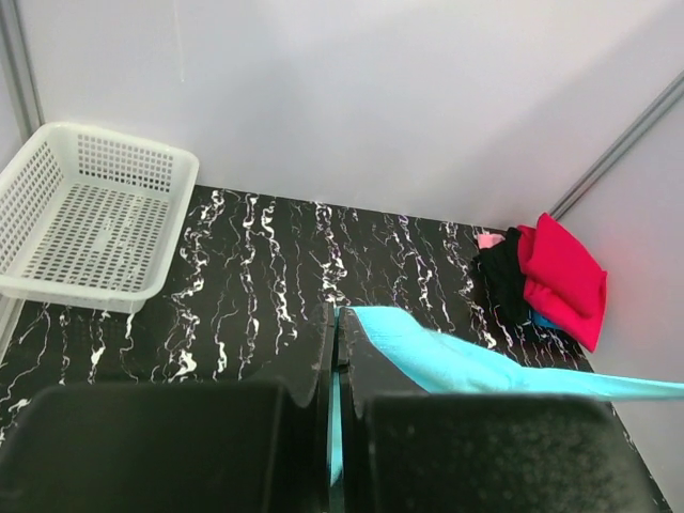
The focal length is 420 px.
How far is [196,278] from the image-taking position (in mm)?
739

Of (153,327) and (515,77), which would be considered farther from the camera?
(515,77)

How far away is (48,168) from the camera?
0.718 meters

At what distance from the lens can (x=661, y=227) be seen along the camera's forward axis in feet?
2.886

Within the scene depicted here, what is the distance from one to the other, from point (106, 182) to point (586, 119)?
1006 millimetres

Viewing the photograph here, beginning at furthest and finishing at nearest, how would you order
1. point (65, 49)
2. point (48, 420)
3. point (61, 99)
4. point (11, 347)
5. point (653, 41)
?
point (653, 41) → point (61, 99) → point (65, 49) → point (11, 347) → point (48, 420)

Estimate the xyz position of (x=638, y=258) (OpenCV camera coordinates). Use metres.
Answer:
(0.659, -0.006, 0.921)

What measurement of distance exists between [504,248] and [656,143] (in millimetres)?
385

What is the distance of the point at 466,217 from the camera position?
1.114 metres

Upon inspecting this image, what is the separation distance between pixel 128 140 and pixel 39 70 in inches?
6.32

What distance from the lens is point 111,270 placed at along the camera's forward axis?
68.7cm

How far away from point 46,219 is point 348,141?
22.40 inches

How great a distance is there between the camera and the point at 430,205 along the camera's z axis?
105.3 cm

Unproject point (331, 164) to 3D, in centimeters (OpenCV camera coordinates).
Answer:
(-2.5, -20.8, 90.1)

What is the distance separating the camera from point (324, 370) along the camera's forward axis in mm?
86

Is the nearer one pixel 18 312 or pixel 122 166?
pixel 18 312

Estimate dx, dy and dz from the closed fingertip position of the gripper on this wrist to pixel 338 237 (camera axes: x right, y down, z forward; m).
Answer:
(-0.010, -0.070, 0.779)

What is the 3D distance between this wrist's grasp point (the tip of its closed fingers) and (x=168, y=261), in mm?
545

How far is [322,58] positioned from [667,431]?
3.203 feet

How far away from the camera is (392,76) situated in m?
0.758

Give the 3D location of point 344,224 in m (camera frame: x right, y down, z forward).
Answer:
(0.002, -0.082, 0.961)

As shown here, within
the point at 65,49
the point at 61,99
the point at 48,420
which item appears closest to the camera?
the point at 48,420

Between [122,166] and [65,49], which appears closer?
[65,49]

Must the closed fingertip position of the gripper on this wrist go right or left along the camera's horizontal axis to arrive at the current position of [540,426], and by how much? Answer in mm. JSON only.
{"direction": "right", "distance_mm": 17}

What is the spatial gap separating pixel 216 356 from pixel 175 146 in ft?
1.368

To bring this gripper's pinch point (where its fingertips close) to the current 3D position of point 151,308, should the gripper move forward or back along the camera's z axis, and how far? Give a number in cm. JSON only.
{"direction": "forward", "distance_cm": 52.7}

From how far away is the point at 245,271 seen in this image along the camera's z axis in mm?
784
